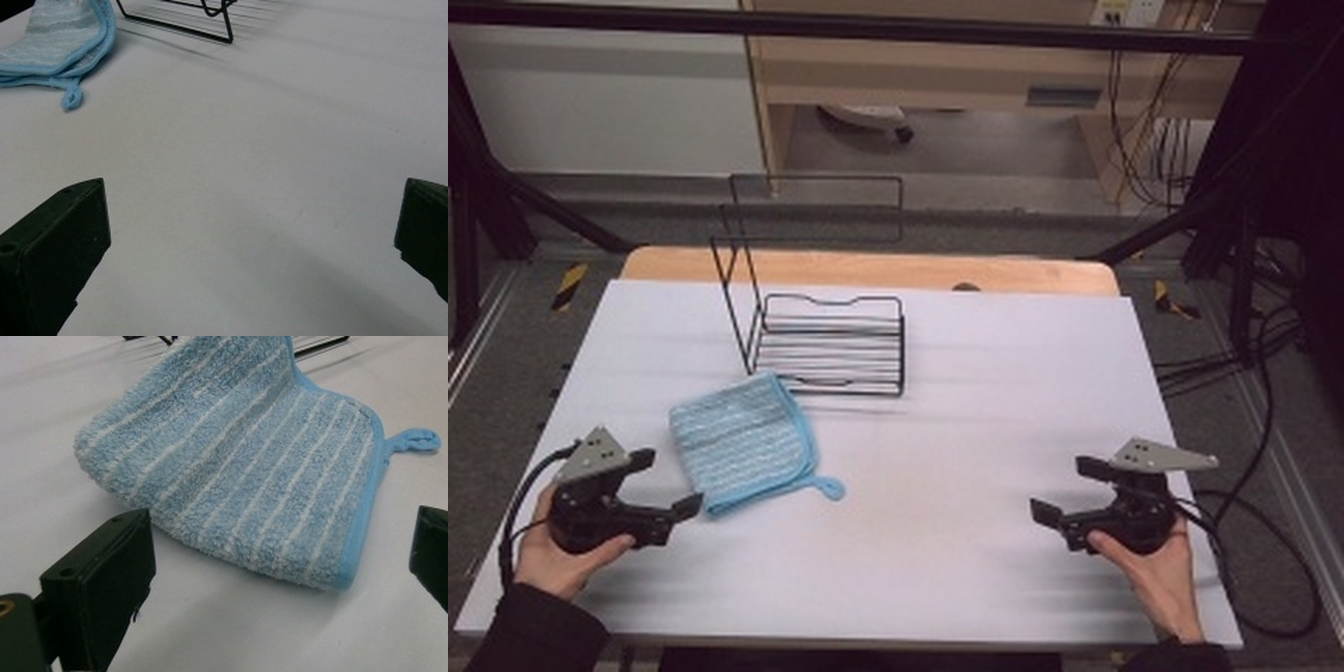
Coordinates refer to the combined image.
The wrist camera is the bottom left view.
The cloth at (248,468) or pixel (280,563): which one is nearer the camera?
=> pixel (280,563)
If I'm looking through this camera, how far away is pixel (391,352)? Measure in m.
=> around 0.297 m
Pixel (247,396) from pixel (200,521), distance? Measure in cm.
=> around 8.5 cm
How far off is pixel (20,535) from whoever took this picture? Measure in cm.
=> around 16.7 cm
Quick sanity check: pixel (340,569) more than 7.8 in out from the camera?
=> no
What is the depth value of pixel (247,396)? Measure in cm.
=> around 18.6 cm
